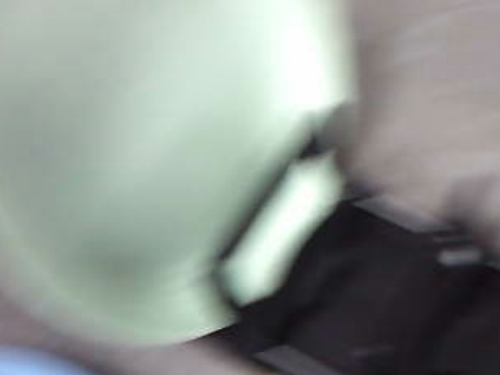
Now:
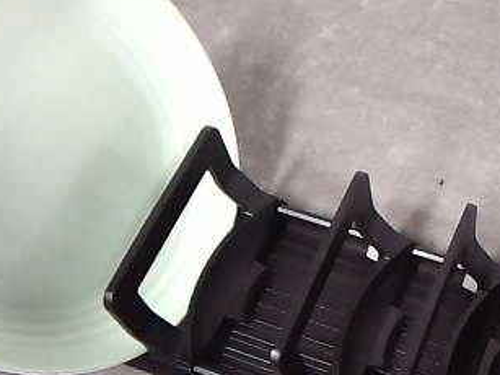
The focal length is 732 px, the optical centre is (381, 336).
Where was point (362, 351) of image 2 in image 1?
[434, 358]
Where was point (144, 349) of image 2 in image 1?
[223, 324]
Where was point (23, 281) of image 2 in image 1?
[113, 243]
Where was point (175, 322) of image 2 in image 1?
[253, 302]
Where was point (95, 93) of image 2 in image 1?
[204, 60]
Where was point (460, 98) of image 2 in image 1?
out of view
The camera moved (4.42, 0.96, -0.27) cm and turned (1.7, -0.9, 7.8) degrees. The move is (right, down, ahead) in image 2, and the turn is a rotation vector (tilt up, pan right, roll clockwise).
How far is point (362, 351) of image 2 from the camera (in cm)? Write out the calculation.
In image 1: (434, 358)
Lens distortion: small
Corrected for the turn = (434, 358) rotated by (-1.7, 0.9, -7.8) degrees = (450, 372)
Disparity in x = 450 - 362 = 88 px
Pixels from centre = 450 - 381 = 69 px
Depth = (focal length * move right - pixels from centre * move ahead) / disparity = (732 * 4.42 - 69 * (-0.27)) / 88 = (3235.44 - (-18.63)) / 88 = 3254.07 / 88 = 37.0 cm
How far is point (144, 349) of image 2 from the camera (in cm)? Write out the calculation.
In image 1: (223, 324)
Lens distortion: small
Corrected for the turn = (223, 324) rotated by (-1.7, 0.9, -7.8) degrees = (236, 366)
Disparity in x = 236 - 144 = 92 px
Pixels from centre = 236 - 381 = -145 px
Depth = (focal length * move right - pixels from centre * move ahead) / disparity = (732 * 4.42 - (-145) * (-0.27)) / 92 = (3235.44 - 39.15) / 92 = 3196.29 / 92 = 34.7 cm
